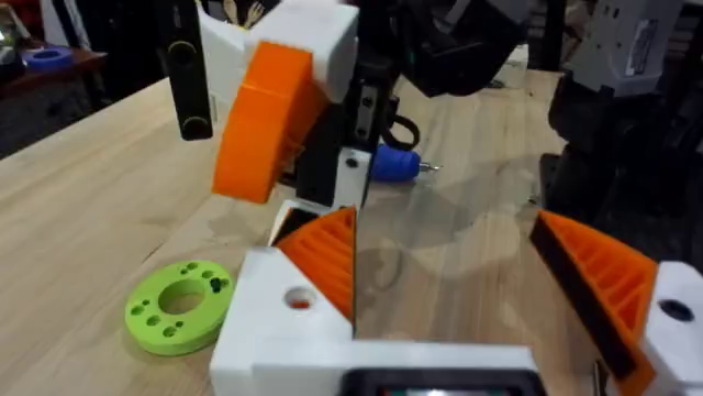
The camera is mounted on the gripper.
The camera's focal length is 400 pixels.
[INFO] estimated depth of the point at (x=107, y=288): 36.7 centimeters
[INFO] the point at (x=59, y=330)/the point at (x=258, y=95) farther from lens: The point at (x=59, y=330)
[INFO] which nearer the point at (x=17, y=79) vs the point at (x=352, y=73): The point at (x=352, y=73)
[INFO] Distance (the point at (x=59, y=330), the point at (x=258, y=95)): 31.9 centimeters
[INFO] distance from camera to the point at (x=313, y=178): 26.1 centimeters
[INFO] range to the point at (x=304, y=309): 10.8 centimeters
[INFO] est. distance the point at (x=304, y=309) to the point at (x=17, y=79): 134.0 centimeters
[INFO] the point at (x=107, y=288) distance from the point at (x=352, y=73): 31.3 centimeters
